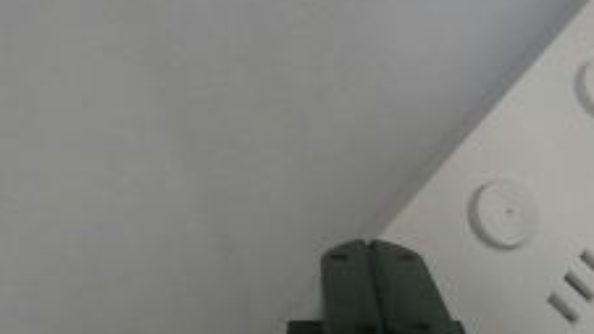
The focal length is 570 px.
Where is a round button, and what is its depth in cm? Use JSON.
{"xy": [500, 209], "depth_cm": 12.0}
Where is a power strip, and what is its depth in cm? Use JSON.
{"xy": [587, 222], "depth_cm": 12.6}
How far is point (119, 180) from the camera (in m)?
0.138
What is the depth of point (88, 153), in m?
0.138
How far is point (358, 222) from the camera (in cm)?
14.9
